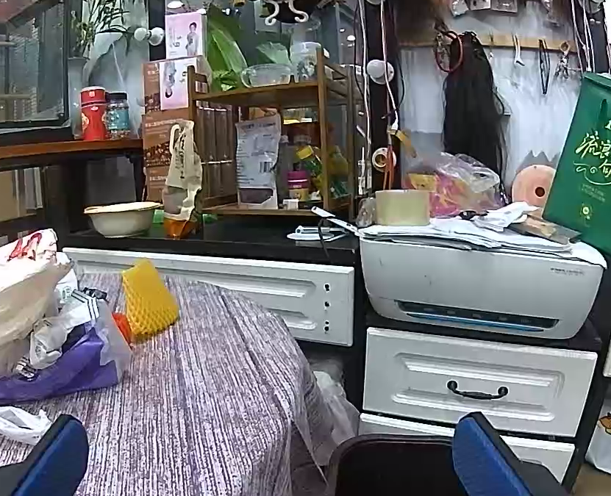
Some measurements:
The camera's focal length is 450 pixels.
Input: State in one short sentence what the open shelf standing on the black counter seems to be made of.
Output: The shelf seems to be made of wood.
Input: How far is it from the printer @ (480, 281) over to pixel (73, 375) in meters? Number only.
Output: 0.585
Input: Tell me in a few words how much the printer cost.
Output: Can't tell from the photo.
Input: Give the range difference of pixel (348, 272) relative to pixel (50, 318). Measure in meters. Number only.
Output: 0.457
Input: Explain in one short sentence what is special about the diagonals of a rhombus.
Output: The diagonals of a rhombus bisect each other at right angles.
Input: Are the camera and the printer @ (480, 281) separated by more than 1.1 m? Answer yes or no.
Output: No.
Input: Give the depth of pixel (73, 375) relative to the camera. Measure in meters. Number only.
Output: 0.352
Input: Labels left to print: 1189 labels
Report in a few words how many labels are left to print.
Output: 1189 labels
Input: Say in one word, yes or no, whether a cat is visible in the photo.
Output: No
